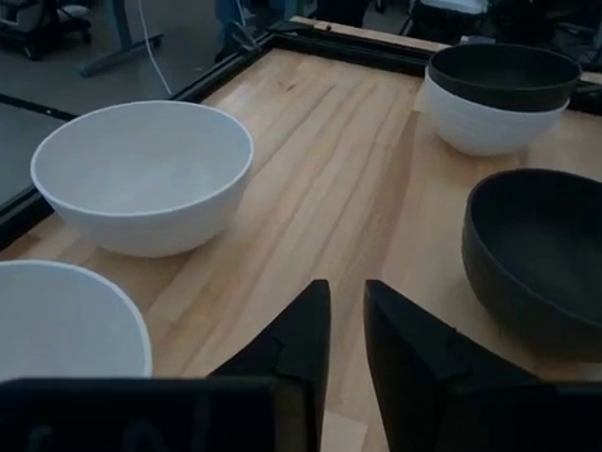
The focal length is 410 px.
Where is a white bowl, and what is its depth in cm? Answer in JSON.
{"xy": [141, 169], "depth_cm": 34.9}
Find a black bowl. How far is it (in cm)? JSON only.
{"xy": [593, 276], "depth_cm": 30.8}
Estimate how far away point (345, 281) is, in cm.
31.9
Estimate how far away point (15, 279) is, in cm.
21.3
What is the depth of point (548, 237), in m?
0.325
